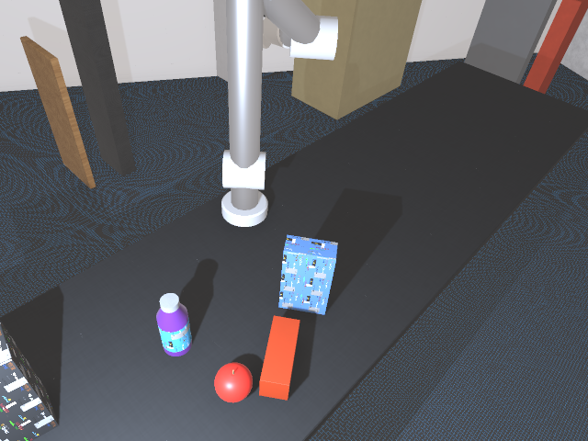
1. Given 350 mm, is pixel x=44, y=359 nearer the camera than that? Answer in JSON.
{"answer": false}
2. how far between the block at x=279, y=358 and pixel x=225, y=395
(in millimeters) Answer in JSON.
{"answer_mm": 103}
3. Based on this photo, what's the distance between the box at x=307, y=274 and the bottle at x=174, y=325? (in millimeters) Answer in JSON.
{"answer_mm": 242}
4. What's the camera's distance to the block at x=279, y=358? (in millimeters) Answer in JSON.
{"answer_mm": 742}
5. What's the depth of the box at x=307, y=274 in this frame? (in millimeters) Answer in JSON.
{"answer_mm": 799}
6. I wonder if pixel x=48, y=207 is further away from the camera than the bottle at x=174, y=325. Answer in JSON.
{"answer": true}
